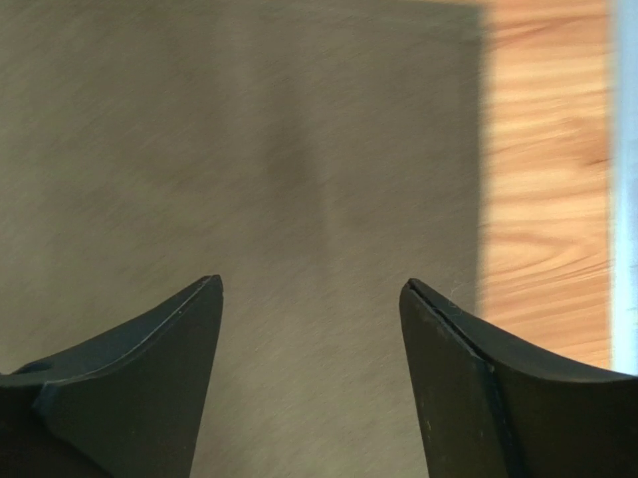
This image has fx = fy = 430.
Question: From this vantage point, how far off is pixel (607,88) (metres)? Tell me briefly.
Answer: Roughly 0.273 meters.

Question: What's the camera's distance to pixel (282,241) (metres)? Tell me briefly.
Answer: Close to 0.241 meters.

Question: Report the depth value at pixel (274,168). Answer in metres. Tell me briefly.
Answer: Estimated at 0.235 meters.

Question: How far is pixel (485,251) from where the picture was taken (metres)? Answer in a sentence.
Answer: The camera is 0.269 meters from pixel (485,251).

Question: I'd like the distance from the camera to pixel (135,171). Answer in metres. Tell me briefly.
Answer: Looks like 0.220 meters.

Question: What's the depth to pixel (222,410) (metres)? Tell me briefly.
Answer: 0.246 meters from the camera.

Question: how far away is pixel (286,280) from the camera in this shot
Answer in metres. Answer in a sentence.
Answer: I'd estimate 0.244 meters.

Question: Work out how far pixel (607,88) is from pixel (222,410). Answer in metres. Answer in a sentence.
Answer: I'd say 0.310 meters.

